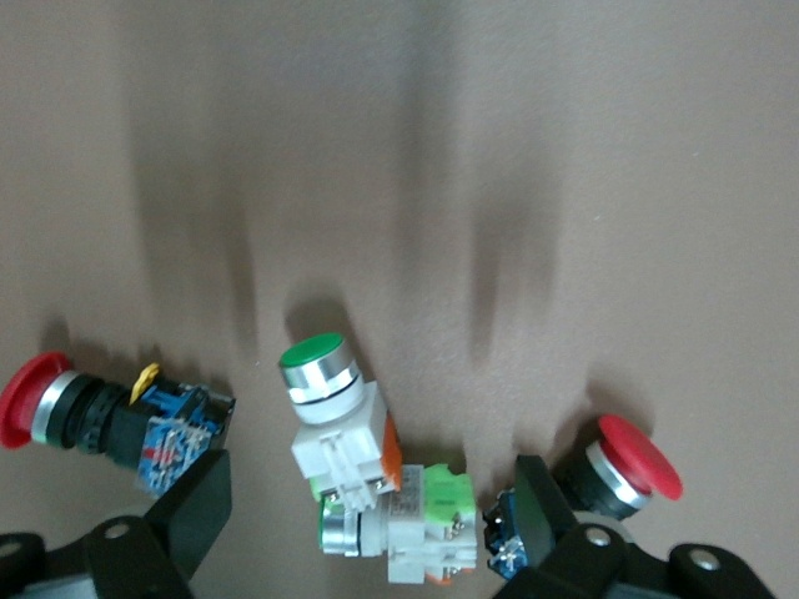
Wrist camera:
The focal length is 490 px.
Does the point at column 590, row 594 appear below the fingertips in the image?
Yes.
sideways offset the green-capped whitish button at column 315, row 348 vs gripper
Left by 2.2 cm.
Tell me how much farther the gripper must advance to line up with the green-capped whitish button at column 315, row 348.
Approx. 1.6 cm.
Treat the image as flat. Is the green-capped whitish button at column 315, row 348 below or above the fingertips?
Above.
